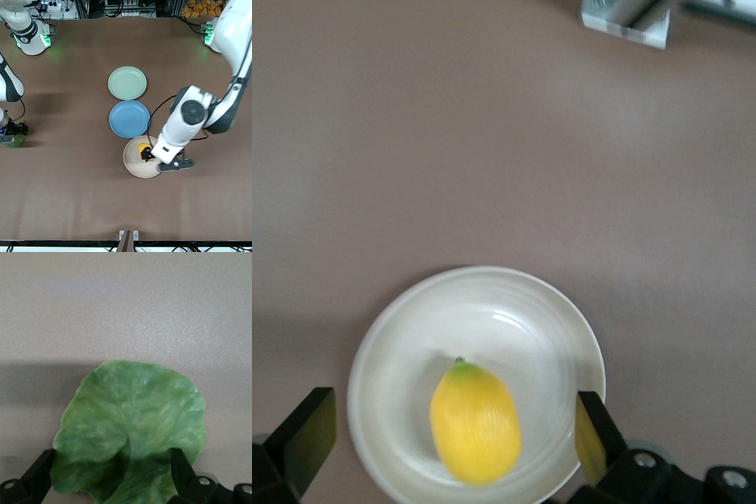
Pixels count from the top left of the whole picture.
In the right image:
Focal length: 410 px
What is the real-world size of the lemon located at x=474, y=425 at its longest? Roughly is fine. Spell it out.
Eight centimetres
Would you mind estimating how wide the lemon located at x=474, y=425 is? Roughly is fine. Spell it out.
Six centimetres
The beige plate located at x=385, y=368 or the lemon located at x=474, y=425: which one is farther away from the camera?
The beige plate
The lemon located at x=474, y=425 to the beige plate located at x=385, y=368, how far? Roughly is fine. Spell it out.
Eight centimetres
